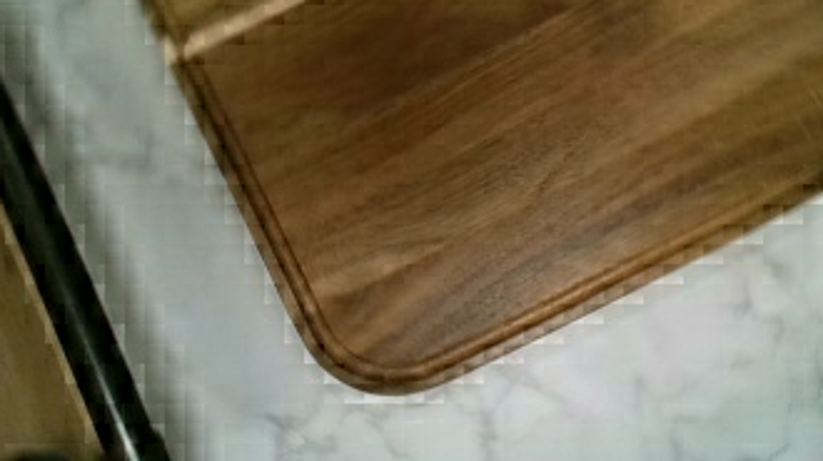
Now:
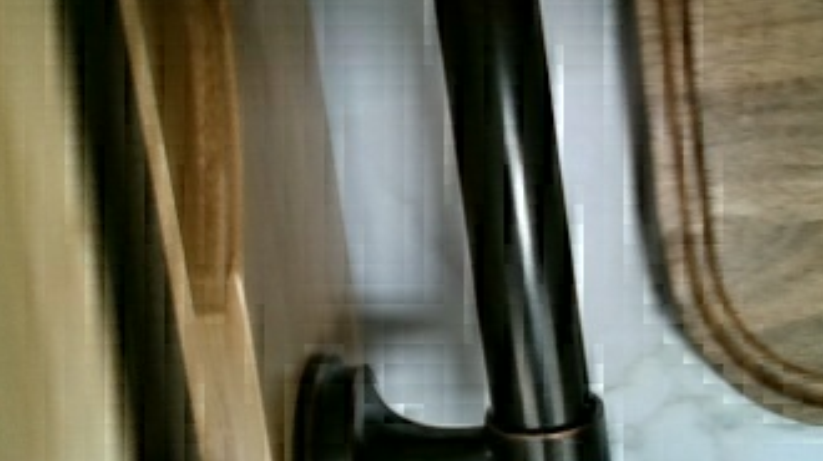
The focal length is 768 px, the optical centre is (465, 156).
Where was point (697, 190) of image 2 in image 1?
[304, 289]
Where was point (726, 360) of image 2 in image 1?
[351, 375]
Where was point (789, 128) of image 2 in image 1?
[340, 240]
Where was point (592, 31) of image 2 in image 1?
[233, 225]
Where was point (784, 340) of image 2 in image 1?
[378, 353]
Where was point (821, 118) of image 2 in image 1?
[355, 229]
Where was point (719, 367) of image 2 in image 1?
[348, 381]
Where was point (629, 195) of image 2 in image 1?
[282, 305]
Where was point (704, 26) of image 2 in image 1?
[280, 204]
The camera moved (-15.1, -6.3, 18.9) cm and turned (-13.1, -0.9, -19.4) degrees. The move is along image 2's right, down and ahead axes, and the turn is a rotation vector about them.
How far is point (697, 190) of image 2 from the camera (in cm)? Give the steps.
In image 1: (304, 289)
Lens distortion: small
Corrected for the turn = (304, 289) rotated by (13.1, 0.9, 19.4) degrees = (312, 57)
Disparity in x = 312 − 697 = -385 px
Pixels from centre = 312 − 465 = -153 px
Depth = (focal length × move right − pixels from centre × move ahead) / disparity = (768 × (-15.1) − (-153) × 18.9) / (-385) = (-11596.8 − (-2891.7)) / (-385) = -8705.1 / (-385) = 22.6 cm
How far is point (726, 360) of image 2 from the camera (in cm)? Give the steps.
In image 1: (351, 375)
Lens distortion: small
Corrected for the turn = (351, 375) rotated by (13.1, 0.9, 19.4) degrees = (331, 151)
Disparity in x = 331 − 726 = -395 px
Pixels from centre = 331 − 465 = -134 px
Depth = (focal length × move right − pixels from centre × move ahead) / disparity = (768 × (-15.1) − (-134) × 18.9) / (-395) = (-11596.8 − (-2532.6)) / (-395) = -9064.2 / (-395) = 22.9 cm
